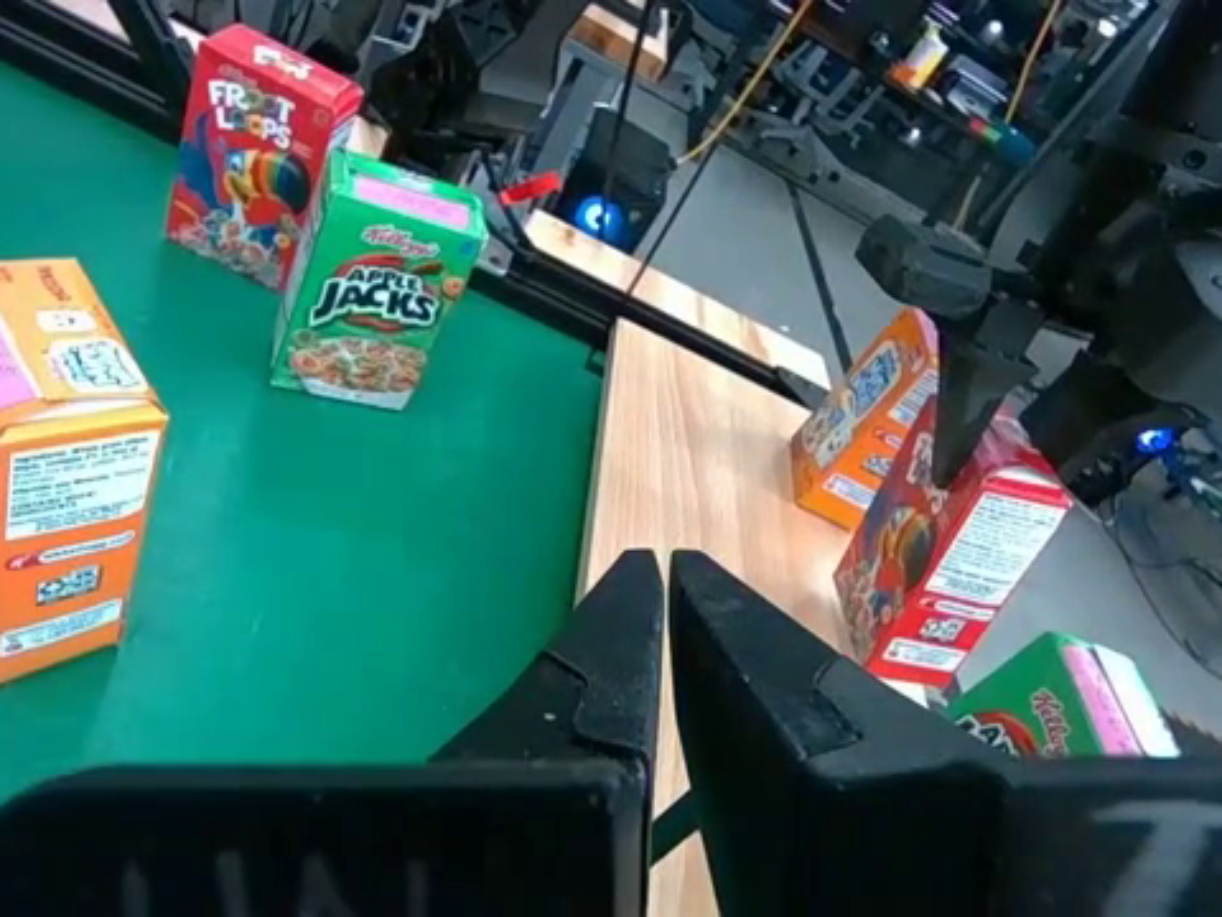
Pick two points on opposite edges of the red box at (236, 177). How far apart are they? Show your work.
Actual size ≈ 12.3 cm
Endpoints: (204, 253), (291, 52)
Apparent size = √((291 − 204)² + (253 − 52)²) = 219 px
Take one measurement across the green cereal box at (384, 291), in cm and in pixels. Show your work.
Actual size ≈ 7.4 cm
Endpoints: (296, 262), (446, 312)
Apparent size = √((446 − 296)² + (312 − 262)²) = 158 px
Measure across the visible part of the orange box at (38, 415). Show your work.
Actual size ≈ 13.1 cm
Endpoints: (32, 261), (49, 664)
Apparent size = √((49 − 32)² + (664 − 261)²) = 403 px
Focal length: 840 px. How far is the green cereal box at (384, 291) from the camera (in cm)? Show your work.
Distance from the camera = focal length × actual size ÷ apparent size = 840 × 7.4 ÷ 158 = 39.3 cm
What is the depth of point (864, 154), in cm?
441.9
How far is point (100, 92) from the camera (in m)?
0.534
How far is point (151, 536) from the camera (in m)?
0.339
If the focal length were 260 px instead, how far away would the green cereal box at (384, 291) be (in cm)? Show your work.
Distance from the camera = focal length × actual size ÷ apparent size = 260 × 7.4 ÷ 158 = 12.2 cm
